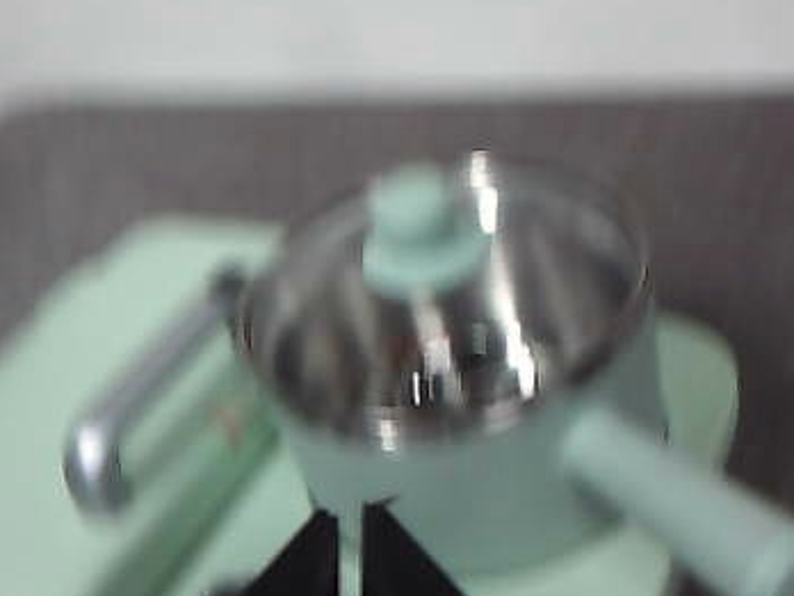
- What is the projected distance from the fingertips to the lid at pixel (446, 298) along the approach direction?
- 9.4 in
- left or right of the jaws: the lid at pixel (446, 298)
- Right
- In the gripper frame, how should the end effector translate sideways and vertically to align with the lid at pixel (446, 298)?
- Right by 1.4 in, then down by 2.4 in
